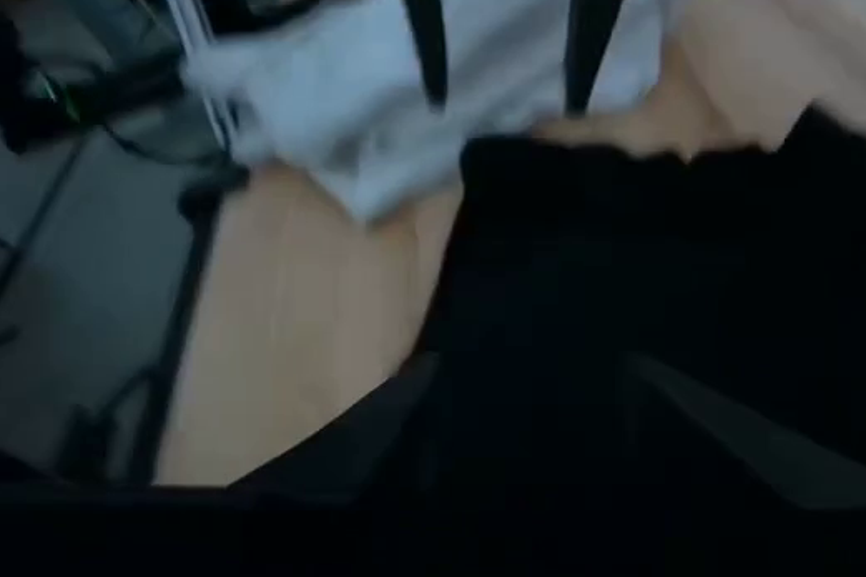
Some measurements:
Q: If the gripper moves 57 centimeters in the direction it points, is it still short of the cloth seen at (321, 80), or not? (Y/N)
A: N
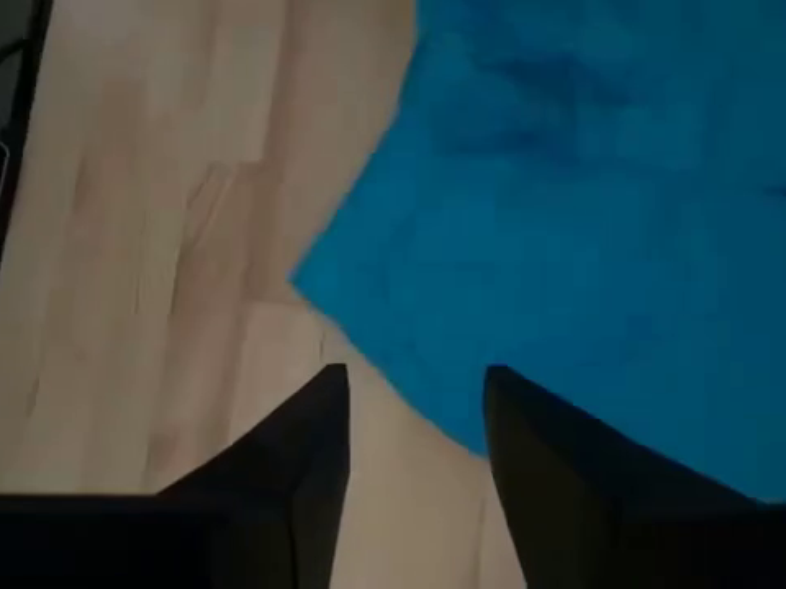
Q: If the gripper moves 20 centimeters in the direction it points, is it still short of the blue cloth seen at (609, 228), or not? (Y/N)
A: N
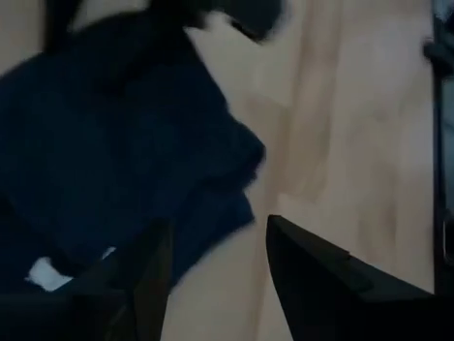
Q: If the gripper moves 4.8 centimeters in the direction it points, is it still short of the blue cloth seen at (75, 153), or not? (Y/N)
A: Y
